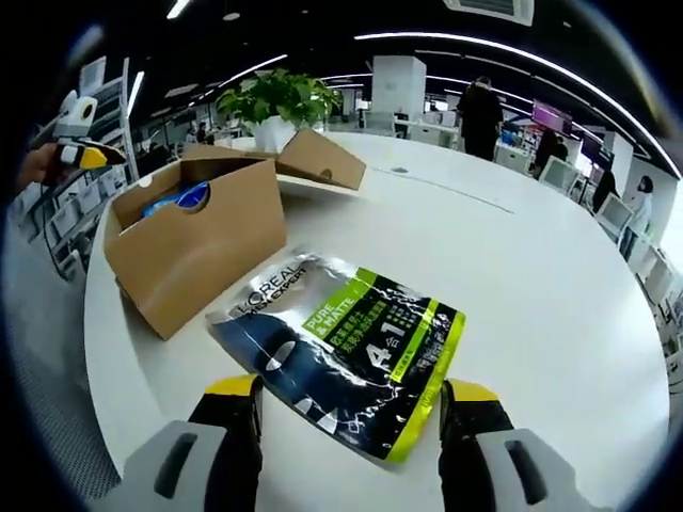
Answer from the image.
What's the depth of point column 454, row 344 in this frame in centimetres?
13.8 centimetres.
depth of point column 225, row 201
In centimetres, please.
14.5 centimetres.
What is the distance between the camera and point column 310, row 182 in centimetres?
37.4 centimetres.
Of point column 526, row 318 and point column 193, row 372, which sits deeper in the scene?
Point column 526, row 318.
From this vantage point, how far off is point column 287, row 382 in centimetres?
11.8 centimetres.
